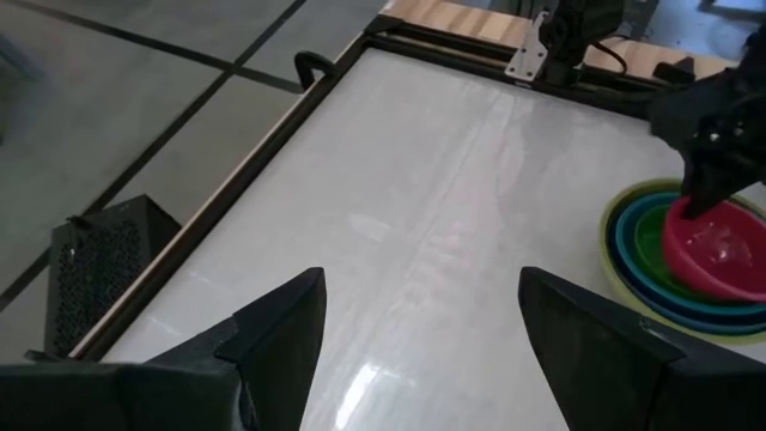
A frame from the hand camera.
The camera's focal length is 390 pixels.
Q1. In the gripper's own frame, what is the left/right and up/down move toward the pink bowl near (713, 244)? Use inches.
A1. right 12.4 inches, down 3.9 inches

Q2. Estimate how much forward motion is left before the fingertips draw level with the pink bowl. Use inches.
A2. around 10.1 inches

